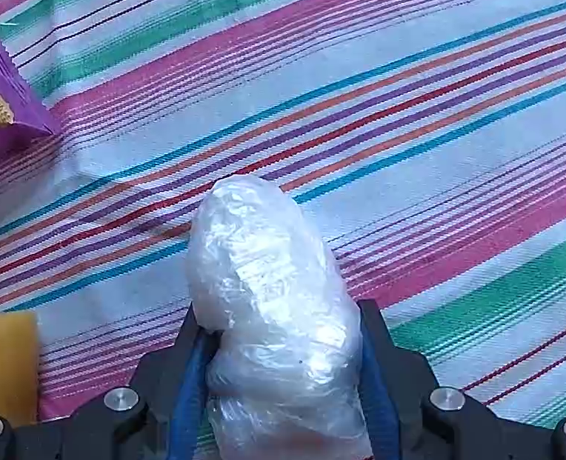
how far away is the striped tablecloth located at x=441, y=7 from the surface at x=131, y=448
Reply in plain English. The distance separating the surface at x=131, y=448 and the striped tablecloth located at x=441, y=7 is roughly 16.6cm.
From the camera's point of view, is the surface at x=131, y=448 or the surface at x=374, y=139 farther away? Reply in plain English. Seen from the camera, of the surface at x=374, y=139 and the surface at x=131, y=448 the further one is the surface at x=374, y=139.
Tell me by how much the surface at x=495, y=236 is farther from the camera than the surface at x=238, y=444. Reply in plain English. The depth of the surface at x=495, y=236 minus the depth of the surface at x=238, y=444 comes out to 2.9cm.
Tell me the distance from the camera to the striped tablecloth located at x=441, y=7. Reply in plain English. The camera sees the striped tablecloth located at x=441, y=7 at a depth of 14.7cm.
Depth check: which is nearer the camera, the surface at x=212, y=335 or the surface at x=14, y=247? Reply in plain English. The nearer to the camera, of the surface at x=212, y=335 and the surface at x=14, y=247, is the surface at x=212, y=335.
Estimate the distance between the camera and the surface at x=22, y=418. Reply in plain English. Measured from the camera, the surface at x=22, y=418 is 11.7cm away.
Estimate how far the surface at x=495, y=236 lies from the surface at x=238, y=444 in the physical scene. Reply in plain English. Between the surface at x=238, y=444 and the surface at x=495, y=236, the distance is 9.3cm.
